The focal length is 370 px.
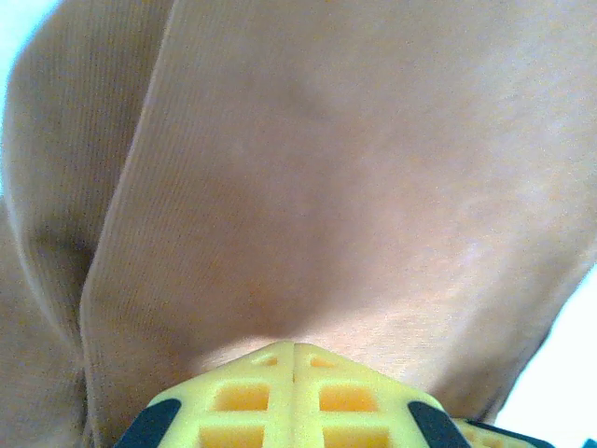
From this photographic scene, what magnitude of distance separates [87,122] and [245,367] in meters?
0.06

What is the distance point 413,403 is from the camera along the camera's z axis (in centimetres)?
6.4

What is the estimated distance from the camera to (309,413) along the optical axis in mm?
61

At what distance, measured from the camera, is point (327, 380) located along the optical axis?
7.2 centimetres

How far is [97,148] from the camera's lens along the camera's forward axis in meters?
0.08

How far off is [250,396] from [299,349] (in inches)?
0.67

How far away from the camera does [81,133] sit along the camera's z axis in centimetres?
7.7

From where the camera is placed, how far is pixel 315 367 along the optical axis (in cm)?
7.8

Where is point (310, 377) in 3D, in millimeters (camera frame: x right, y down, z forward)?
(4, 30, 73)

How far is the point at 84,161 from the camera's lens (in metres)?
0.08

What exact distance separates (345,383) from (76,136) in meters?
0.07

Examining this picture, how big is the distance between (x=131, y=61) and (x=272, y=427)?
75 mm

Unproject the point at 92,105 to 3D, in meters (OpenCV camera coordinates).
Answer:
(-0.042, -0.026, 0.076)

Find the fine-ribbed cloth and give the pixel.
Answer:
(354, 169)

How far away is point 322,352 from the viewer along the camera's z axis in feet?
0.28
